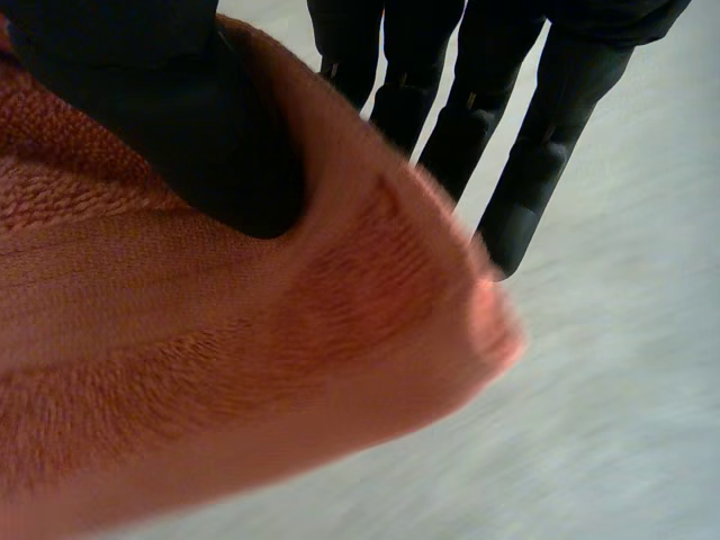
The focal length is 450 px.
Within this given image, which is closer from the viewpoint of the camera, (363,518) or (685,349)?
(363,518)

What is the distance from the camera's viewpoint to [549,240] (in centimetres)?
62.6

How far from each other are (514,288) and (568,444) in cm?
23.6

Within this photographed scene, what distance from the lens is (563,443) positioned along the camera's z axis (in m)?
0.61

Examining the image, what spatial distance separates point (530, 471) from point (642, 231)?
0.41 meters

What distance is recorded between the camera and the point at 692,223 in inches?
28.76

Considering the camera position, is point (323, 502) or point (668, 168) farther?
point (668, 168)

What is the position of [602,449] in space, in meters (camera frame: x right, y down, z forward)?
(0.358, 0.266, 0.638)

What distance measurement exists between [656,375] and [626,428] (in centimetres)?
10.2

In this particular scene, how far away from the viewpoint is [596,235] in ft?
2.16

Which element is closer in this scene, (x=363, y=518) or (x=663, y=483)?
(x=363, y=518)

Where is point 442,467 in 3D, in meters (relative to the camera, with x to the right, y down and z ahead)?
(0.107, 0.250, 0.548)

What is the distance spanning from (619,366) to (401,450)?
1.225 ft

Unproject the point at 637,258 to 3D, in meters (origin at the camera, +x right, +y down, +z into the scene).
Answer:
(0.438, -0.013, 0.685)

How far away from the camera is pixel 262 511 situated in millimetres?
468

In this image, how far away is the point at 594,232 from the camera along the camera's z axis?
25.83 inches

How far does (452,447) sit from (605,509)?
279 millimetres

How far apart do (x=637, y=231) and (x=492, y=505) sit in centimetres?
46.5

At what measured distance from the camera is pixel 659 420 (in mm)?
682

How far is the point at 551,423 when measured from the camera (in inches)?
24.06

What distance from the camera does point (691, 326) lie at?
2.360ft
